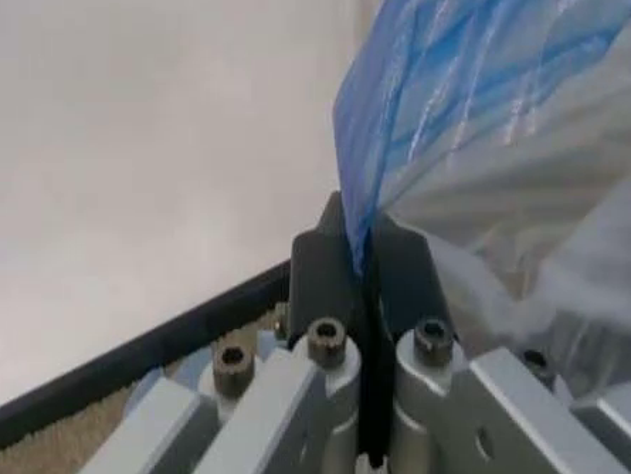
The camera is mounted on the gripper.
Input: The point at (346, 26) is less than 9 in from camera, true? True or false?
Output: False.
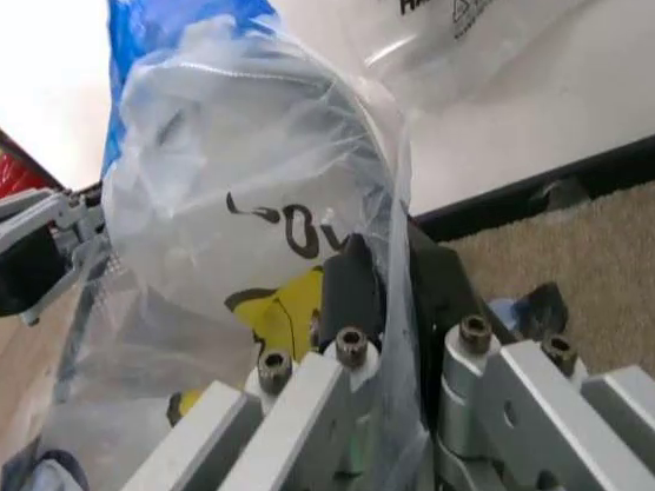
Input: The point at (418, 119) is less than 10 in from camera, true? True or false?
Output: False.
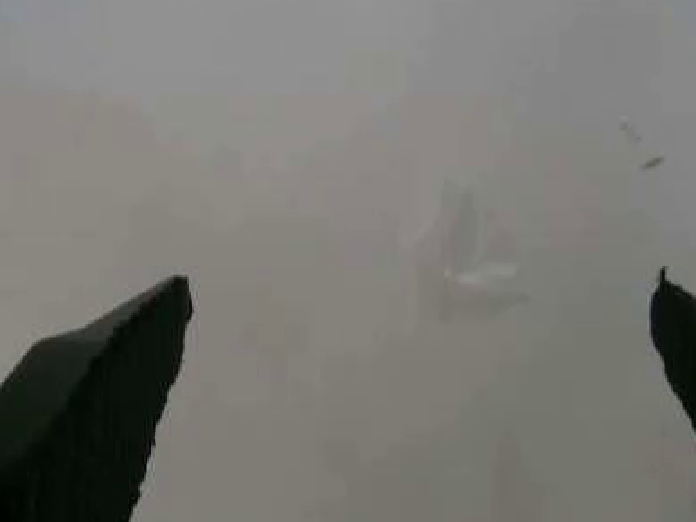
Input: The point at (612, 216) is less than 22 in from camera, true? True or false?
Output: True.
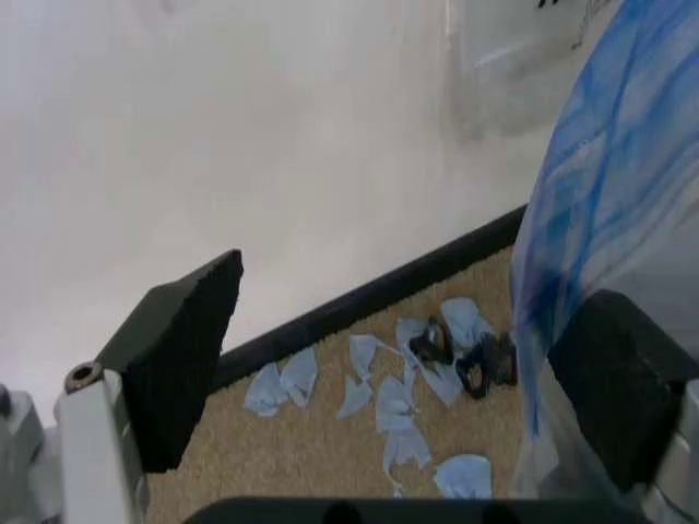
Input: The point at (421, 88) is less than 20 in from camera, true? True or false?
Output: True.
